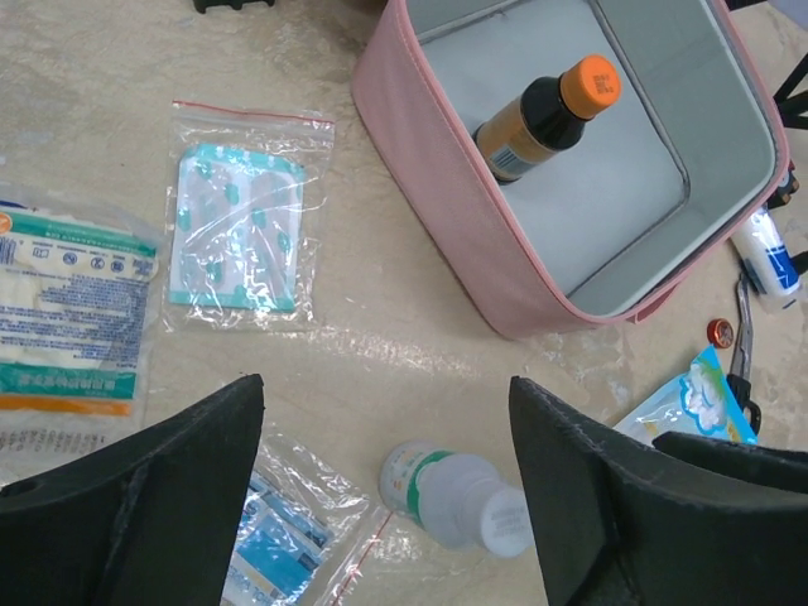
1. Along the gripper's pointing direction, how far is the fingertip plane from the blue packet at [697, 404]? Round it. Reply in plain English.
Approximately 12 centimeters.
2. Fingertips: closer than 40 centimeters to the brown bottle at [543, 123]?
Yes
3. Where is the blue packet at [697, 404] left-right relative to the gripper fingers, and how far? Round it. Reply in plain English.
Estimate: 23 centimeters to the right.
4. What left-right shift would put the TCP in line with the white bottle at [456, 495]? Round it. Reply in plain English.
3 centimeters to the right.
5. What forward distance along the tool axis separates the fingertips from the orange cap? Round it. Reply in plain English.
The orange cap: 17 centimeters.
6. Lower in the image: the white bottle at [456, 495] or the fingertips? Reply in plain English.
The white bottle at [456, 495] is lower in the image.
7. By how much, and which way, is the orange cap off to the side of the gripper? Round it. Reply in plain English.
Should be 10 centimeters to the right.
